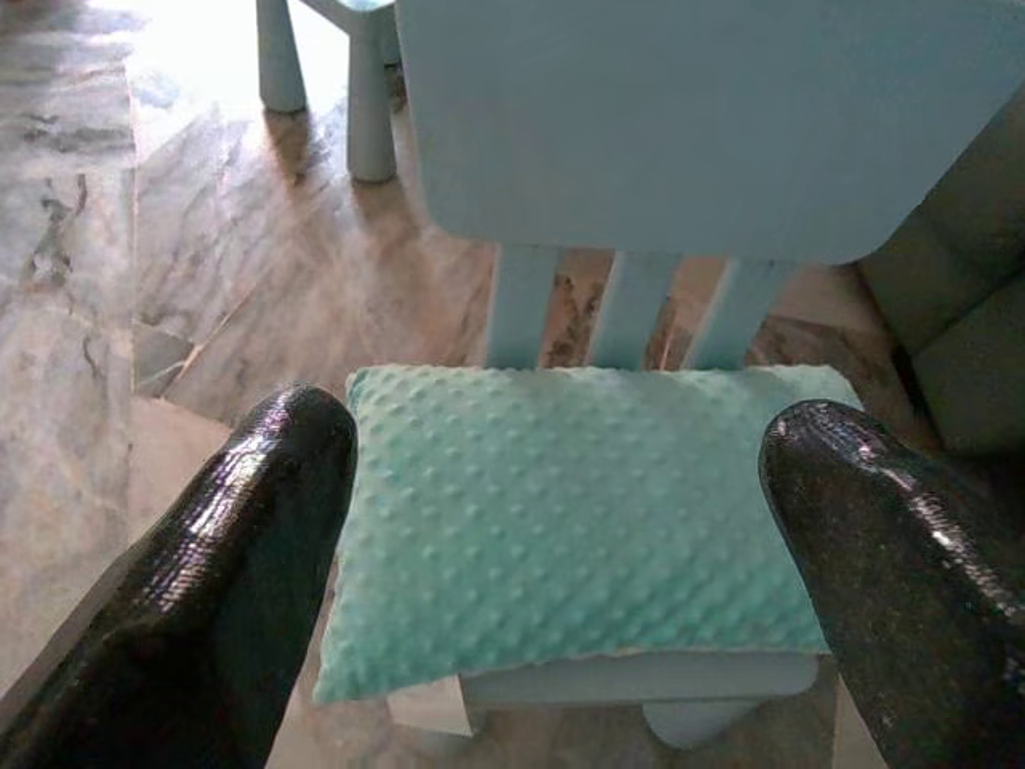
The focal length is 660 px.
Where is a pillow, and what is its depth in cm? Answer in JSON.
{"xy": [577, 523], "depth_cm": 43.6}
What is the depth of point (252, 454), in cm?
7.7
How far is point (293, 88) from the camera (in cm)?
114.0
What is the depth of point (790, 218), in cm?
44.7
